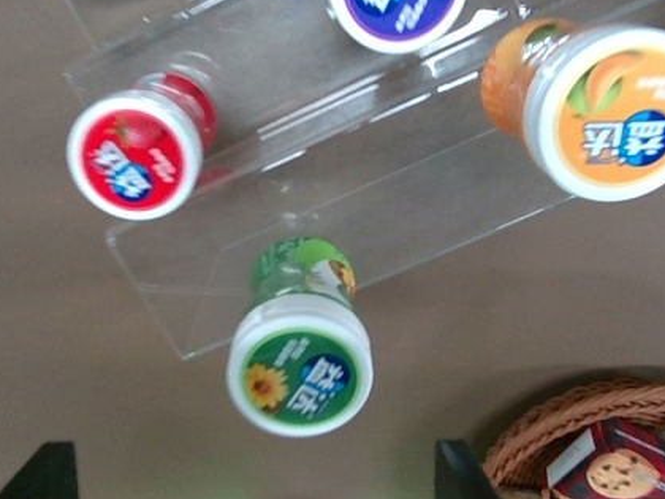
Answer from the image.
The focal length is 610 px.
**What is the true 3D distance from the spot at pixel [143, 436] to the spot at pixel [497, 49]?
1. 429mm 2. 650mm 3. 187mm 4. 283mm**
1

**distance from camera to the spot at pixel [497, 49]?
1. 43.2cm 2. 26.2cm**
2

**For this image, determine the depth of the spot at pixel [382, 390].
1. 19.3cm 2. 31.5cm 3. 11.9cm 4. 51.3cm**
4

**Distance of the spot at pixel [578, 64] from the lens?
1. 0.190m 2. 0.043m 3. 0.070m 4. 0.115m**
1

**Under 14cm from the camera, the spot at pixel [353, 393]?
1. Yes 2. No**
2

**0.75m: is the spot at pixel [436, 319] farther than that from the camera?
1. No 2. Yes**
1

